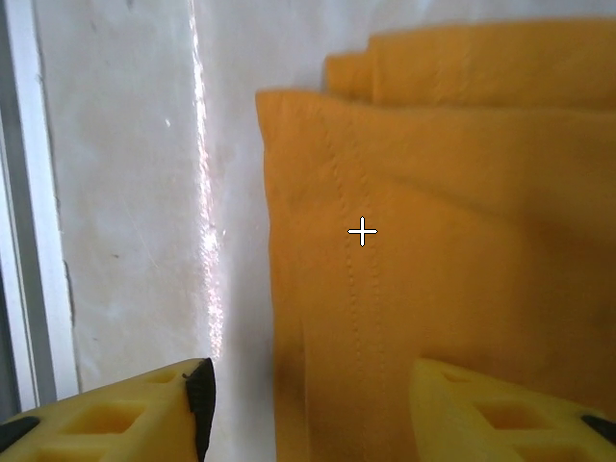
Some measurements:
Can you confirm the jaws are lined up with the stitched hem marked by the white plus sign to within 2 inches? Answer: Yes
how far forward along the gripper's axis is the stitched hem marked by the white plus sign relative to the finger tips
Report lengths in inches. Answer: 0.7
